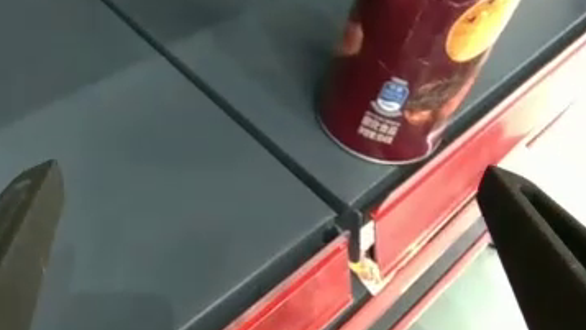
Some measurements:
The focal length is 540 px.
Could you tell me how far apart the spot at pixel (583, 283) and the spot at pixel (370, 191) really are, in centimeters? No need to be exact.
17 cm
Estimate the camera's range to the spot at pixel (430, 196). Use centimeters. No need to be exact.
29 cm
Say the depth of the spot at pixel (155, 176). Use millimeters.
247 mm
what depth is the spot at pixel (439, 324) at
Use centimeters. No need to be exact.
127 cm
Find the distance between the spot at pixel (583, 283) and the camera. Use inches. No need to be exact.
4 in
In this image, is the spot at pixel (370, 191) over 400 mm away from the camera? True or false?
false
